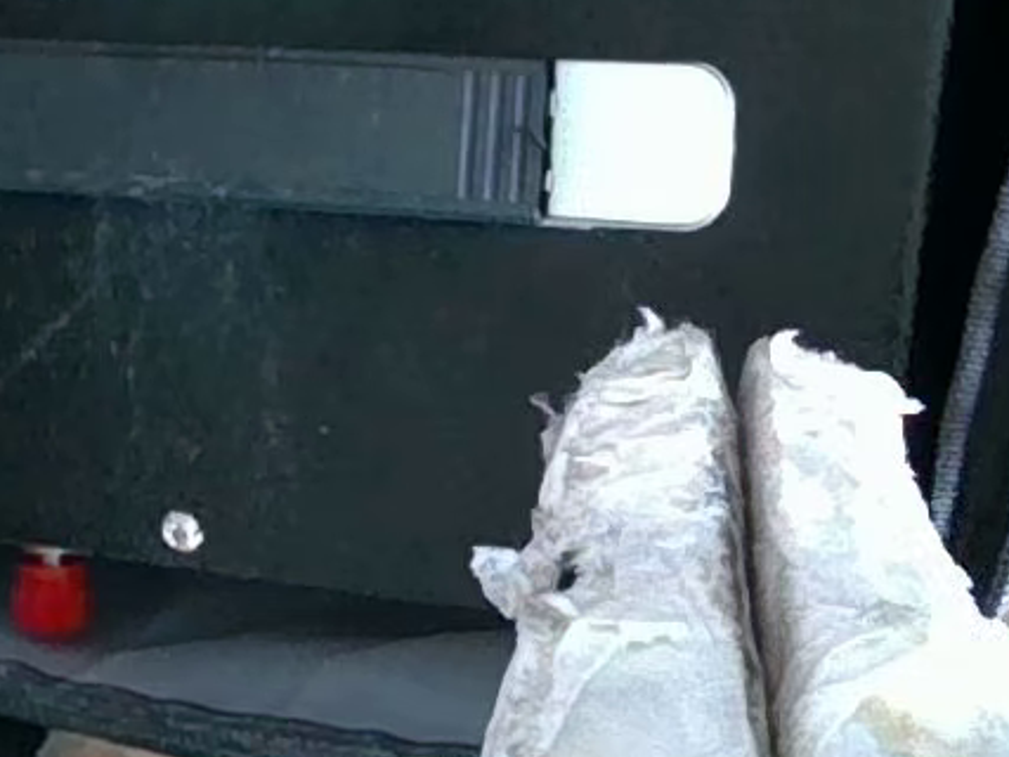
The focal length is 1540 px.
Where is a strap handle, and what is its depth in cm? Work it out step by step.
Pixel: (192, 126)
Opposite edges: (241, 205), (246, 51)
Size in pixels = sqrt((246 - 241)^2 + (205 - 51)^2) = 154 px
Physical size: about 2.5 cm
Distance from the camera = focal length * physical size / size in pixels = 1540 * 2.5 / 154 = 25.0 cm
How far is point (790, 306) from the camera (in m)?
0.243
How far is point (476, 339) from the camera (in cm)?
26.0
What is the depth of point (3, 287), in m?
0.286
